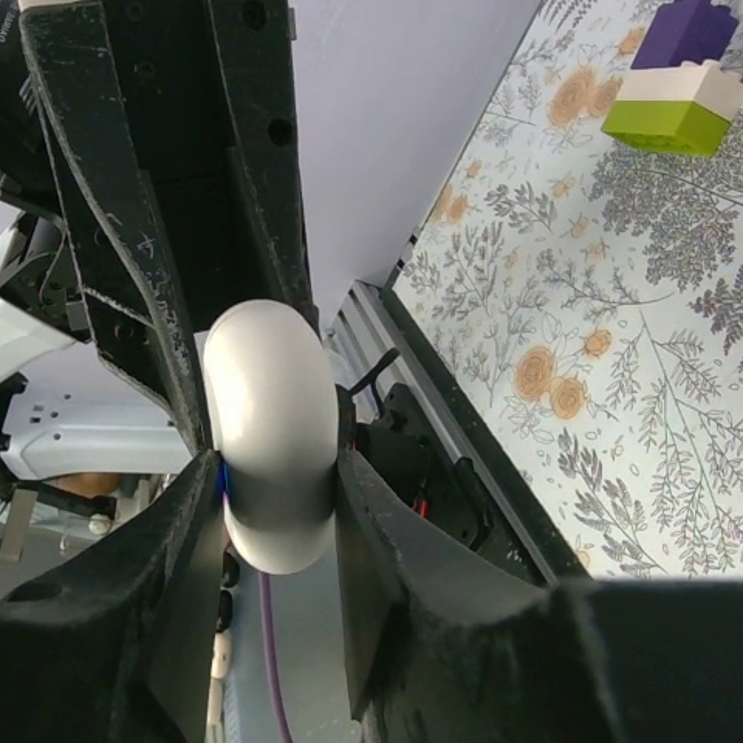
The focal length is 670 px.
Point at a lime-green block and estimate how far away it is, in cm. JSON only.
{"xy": [652, 124], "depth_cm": 38.2}
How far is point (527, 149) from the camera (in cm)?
54.7
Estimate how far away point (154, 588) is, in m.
0.075
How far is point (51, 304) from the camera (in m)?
0.333
